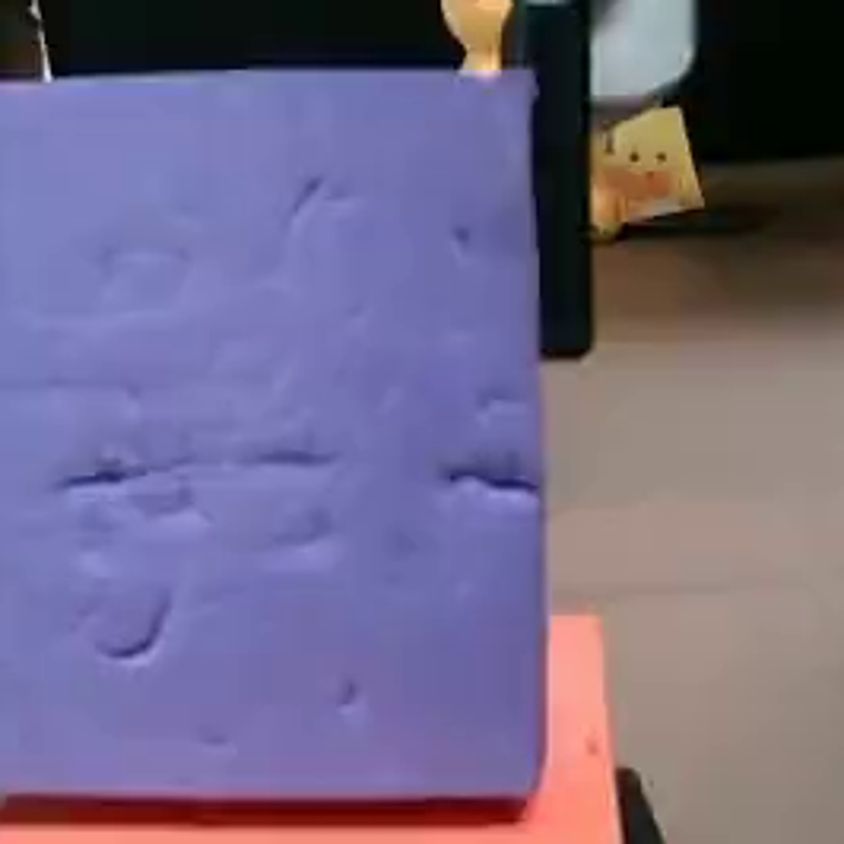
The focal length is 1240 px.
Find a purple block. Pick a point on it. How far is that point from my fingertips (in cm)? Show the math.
Where the fingertips would meet: pixel (365, 816), depth ≈ 15.6 cm
Purple block: pixel (188, 337), depth ≈ 9.3 cm
Ahead = object depth − fingertip depth = 9.3 − 15.6 = -6.3 cm
Right of the fingertips ≈ -1.0 cm
Down from the fingertips ≈ -5.7 cm
Total distance = √(ahead² + right² + down²) = √((-6.3)² + (-1.0)² + (-5.7)²) = 8.6 cm
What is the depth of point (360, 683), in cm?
9.7
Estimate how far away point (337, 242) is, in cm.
9.2
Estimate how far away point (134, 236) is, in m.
0.092
